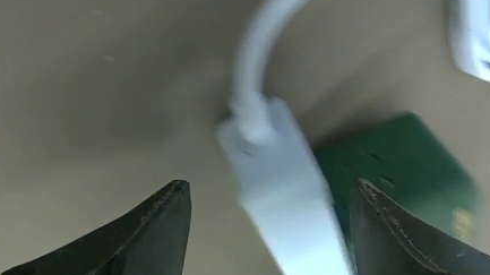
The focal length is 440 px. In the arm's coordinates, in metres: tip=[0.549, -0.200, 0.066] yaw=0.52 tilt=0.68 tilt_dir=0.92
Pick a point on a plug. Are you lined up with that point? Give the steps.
Plug: at (288, 196)
Going straight down, the gripper lands at: (228, 148)
Error right in the picture ≈ 0.010 m
Error up in the picture ≈ -0.011 m
Picture right, in the arm's axes = (cos(yaw), sin(yaw)) = (cos(0.52), sin(0.52)) = (0.868, 0.497)
Picture up, in the arm's axes = (-sin(yaw), cos(yaw)) = (-0.497, 0.868)
Move = error right * picture right + error up * picture up = 0.010 * (0.868, 0.497) + (-0.011) * (-0.497, 0.868) = (0.014, -0.005) m
Target = tip + move = (0.549, -0.200) + (0.014, -0.005) = (0.563, -0.205) m
Distance to move = sqrt(0.014^2 + (-0.005)^2) = 0.015 m
Lined up (within 0.02 m)? 0.015 < 0.02, so yes
